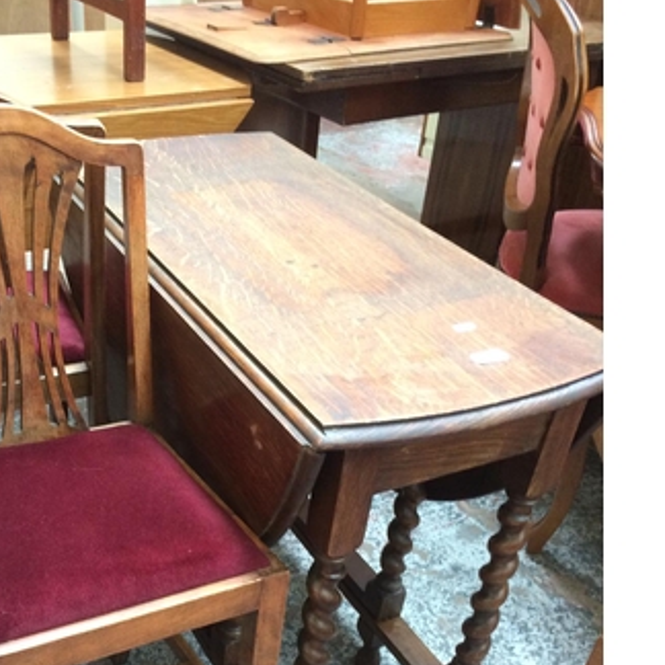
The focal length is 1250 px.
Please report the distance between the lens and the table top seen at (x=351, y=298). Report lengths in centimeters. 170.8cm.
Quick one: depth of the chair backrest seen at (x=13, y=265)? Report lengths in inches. 67.0in.
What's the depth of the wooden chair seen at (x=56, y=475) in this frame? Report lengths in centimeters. 173.0cm.
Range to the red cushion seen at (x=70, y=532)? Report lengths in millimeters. 1636mm.
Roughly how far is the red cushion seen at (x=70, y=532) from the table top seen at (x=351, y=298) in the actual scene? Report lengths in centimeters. 49.9cm.
